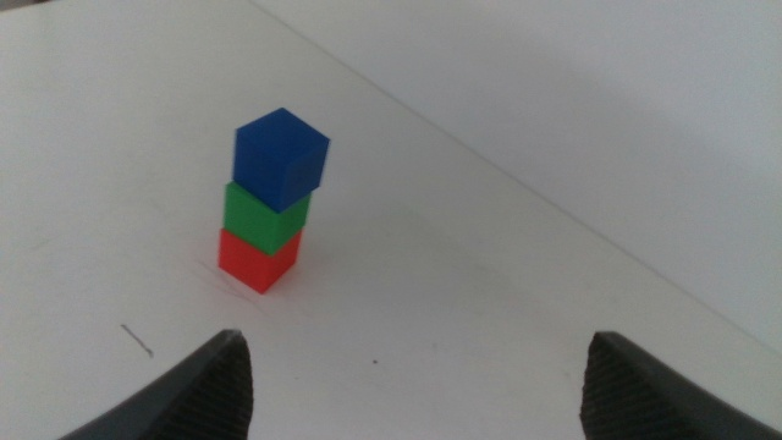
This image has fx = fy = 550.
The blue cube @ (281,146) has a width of 7.5 cm.
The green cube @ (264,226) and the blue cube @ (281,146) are 7.3 cm apart.
